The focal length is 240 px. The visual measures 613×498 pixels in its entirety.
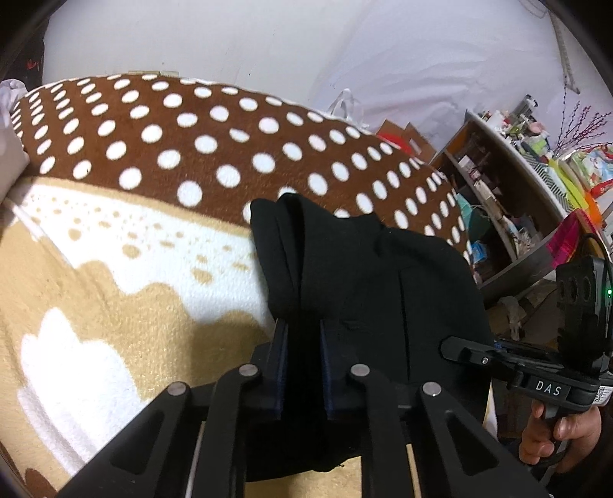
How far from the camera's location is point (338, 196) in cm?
26.1

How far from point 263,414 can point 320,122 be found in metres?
0.345

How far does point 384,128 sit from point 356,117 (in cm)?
14.2

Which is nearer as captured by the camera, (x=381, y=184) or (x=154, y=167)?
(x=154, y=167)

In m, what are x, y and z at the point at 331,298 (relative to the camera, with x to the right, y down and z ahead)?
(0.018, 0.022, 0.143)

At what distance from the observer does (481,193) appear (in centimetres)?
73.6

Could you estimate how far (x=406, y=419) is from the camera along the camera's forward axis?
0.207 feet

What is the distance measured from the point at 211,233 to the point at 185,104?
18.3 centimetres

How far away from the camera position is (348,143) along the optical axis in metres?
0.303

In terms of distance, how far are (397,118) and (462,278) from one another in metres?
0.979

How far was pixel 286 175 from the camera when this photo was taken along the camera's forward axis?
9.48 inches

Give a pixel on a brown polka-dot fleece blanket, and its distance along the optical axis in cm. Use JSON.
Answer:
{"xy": [161, 153], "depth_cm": 18.9}

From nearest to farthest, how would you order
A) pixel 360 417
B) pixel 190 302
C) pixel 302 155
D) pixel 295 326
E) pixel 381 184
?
pixel 360 417 → pixel 295 326 → pixel 190 302 → pixel 302 155 → pixel 381 184

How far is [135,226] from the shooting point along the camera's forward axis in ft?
0.530

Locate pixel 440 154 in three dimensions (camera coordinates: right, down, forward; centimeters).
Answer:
(70.5, -55.5, 96.0)

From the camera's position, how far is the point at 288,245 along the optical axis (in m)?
0.162

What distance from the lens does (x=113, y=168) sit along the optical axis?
0.163m

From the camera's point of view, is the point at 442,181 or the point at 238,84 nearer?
the point at 442,181
